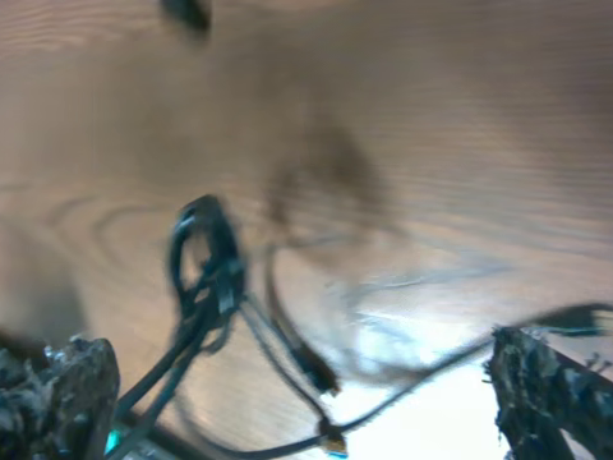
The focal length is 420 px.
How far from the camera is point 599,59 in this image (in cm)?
23.5

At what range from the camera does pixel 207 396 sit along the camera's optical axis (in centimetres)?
35.9

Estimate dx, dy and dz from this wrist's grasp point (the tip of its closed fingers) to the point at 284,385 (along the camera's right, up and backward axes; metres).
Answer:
(-0.014, -0.086, -0.226)

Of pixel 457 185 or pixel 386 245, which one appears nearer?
pixel 457 185

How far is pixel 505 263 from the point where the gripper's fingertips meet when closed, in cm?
19.8

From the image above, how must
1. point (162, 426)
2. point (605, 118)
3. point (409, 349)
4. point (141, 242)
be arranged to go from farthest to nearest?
1. point (141, 242)
2. point (162, 426)
3. point (409, 349)
4. point (605, 118)

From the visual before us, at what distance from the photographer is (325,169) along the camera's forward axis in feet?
1.041

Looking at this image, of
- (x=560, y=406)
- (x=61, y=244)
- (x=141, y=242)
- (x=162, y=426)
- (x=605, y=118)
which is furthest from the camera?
(x=61, y=244)

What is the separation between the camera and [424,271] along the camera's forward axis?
0.274m

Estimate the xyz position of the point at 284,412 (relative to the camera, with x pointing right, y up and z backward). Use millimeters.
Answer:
(-17, -140, -319)

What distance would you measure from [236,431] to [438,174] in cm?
25.8

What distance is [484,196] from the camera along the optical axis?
0.851 ft

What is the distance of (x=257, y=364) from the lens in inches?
13.18

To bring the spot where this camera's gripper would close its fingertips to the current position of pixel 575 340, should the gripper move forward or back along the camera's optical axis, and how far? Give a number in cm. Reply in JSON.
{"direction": "forward", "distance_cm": 13.6}

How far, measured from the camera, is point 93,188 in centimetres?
46.5

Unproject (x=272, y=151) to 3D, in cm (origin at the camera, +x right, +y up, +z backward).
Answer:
(-2.8, 6.5, -34.3)

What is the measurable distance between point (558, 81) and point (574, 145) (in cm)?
3.9

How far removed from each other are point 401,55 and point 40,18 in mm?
536

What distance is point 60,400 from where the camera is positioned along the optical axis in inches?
2.66

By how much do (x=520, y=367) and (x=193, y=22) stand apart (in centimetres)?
42.6

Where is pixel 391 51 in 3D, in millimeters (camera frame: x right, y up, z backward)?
(61, 128, -297)

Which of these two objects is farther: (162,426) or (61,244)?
(61,244)

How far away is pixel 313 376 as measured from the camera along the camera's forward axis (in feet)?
1.013

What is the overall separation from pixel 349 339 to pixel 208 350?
136 millimetres

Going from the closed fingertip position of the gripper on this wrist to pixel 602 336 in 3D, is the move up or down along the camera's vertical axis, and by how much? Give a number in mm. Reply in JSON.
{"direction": "down", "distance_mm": 23}

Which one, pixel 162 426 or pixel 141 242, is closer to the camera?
pixel 162 426

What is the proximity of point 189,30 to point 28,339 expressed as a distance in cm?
42.8
